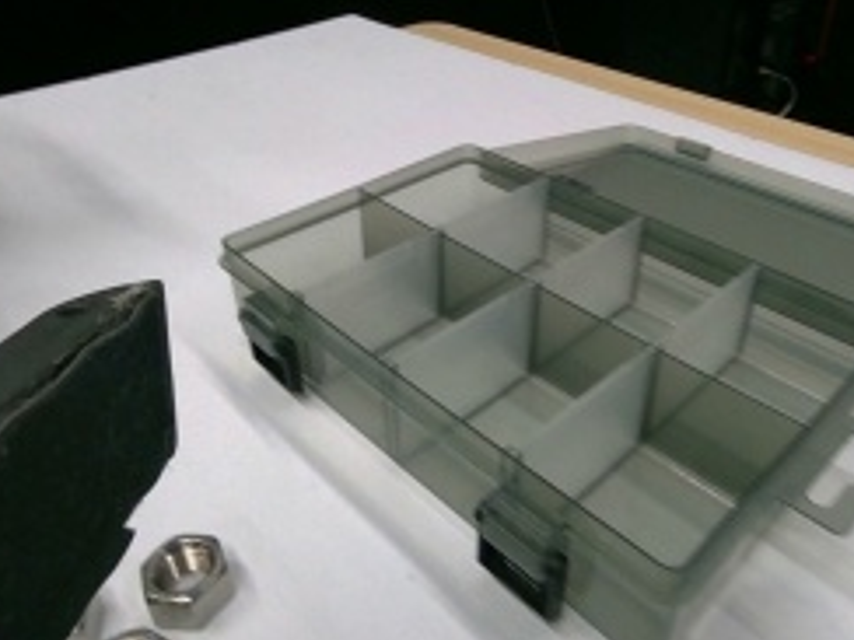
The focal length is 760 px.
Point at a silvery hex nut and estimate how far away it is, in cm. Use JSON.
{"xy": [183, 571], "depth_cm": 20.5}
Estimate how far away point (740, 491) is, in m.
0.220
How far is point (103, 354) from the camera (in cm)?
7.1
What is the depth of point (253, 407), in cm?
26.3
